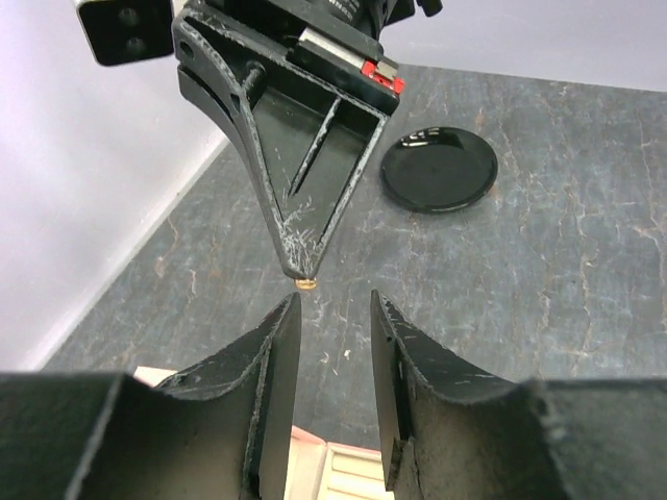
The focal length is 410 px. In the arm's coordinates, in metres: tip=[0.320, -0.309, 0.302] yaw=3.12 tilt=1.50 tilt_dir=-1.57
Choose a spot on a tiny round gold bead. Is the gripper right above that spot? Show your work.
Tiny round gold bead: pixel (304, 283)
Where the gripper would land: (411, 447)
Gap right in the image ≈ -0.016 m
Gap up in the image ≈ 0.018 m
Image right, in the arm's axes = (cos(yaw), sin(yaw)) = (cos(3.12), sin(3.12)) = (-1.000, 0.022)
Image up, in the arm's axes = (-sin(yaw), cos(yaw)) = (-0.022, -1.000)
Move = gap right · image right + gap up · image up = -0.016 · (-1.000, 0.022) + 0.018 · (-0.022, -1.000) = (0.016, -0.018) m
Goal = tip + move = (0.320, -0.309) + (0.016, -0.018) = (0.336, -0.327) m
Distance to move = √(0.016² + (-0.018)²) = 0.024 m
Lined up (within 0.02 m)? 0.024 ≥ 0.02, so no
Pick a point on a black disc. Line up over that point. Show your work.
Black disc: pixel (438, 168)
Where the gripper would land: (411, 447)
Gap right in the image ≈ 0.071 m
Gap up in the image ≈ 0.333 m
Image right, in the arm's axes = (cos(yaw), sin(yaw)) = (cos(3.12), sin(3.12)) = (-1.000, 0.022)
Image up, in the arm's axes = (-sin(yaw), cos(yaw)) = (-0.022, -1.000)
Move = gap right · image right + gap up · image up = 0.071 · (-1.000, 0.022) + 0.333 · (-0.022, -1.000) = (-0.078, -0.331) m
Goal = tip + move = (0.320, -0.309) + (-0.078, -0.331) = (0.242, -0.640) m
Distance to move = √((-0.078)² + (-0.331)²) = 0.340 m
Already lined up (within 0.02 m)? 0.340 ≥ 0.02, so no
